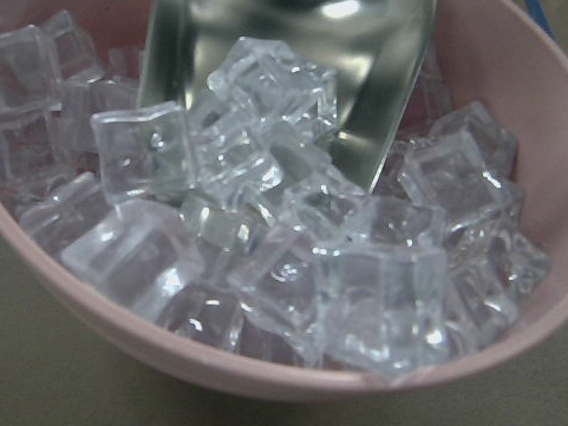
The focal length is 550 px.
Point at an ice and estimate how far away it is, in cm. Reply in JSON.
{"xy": [148, 159], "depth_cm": 17.3}
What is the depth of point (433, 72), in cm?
23.1
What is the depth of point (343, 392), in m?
0.12
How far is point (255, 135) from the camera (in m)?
0.17
